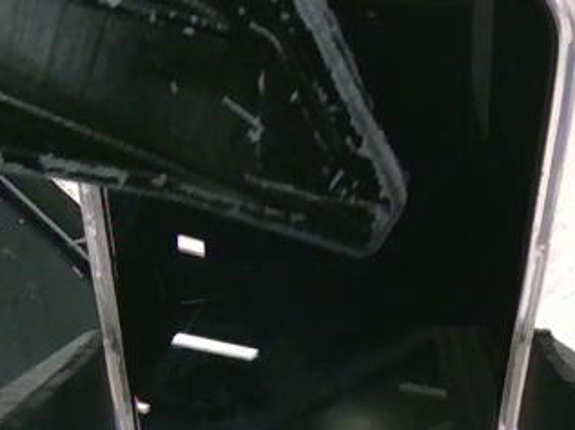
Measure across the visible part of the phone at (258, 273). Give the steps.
Physical size: about 8.0 cm
Opposite edges: (90, 245), (531, 320)
Apparent size = sqrt((531 - 90)^2 + (320 - 245)^2) = 447 px
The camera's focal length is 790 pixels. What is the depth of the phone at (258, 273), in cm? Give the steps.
Depth = focal length * physical size / apparent size = 790 * 8.0 / 447 = 14.1 cm
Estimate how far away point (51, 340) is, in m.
0.299
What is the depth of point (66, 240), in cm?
29.9
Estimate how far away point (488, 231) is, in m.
0.135
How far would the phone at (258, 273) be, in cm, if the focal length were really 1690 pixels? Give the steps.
Depth = focal length * physical size / apparent size = 1690 * 8.0 / 447 = 30.2 cm
